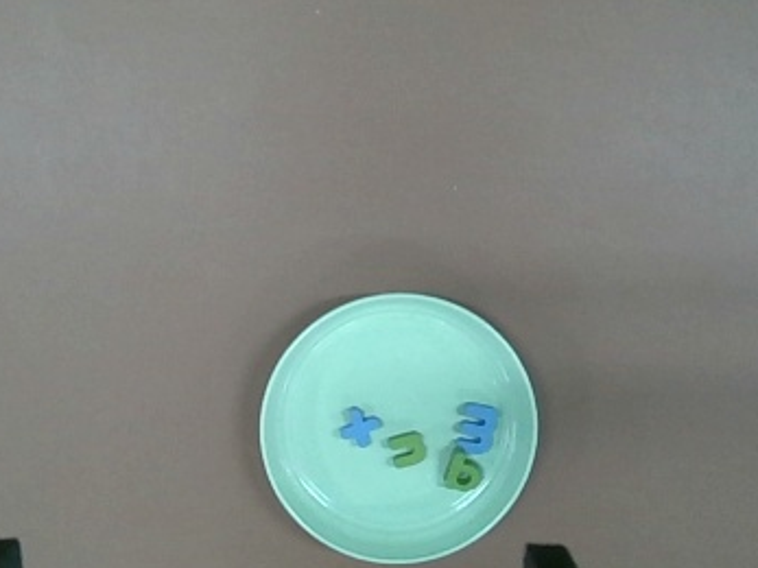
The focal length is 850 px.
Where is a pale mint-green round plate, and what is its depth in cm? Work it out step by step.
Location: (403, 359)
Edge pixels: (261, 428), (536, 428)
Size in pixels = 536 − 261 = 275 px
Physical size ≈ 19.9 cm
Distance = focal length × physical size ÷ size in pixels = 850 × 19.9 ÷ 275 = 61.5 cm
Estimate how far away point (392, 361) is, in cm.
62.7
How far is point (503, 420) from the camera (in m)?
0.63
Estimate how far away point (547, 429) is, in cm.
63.9
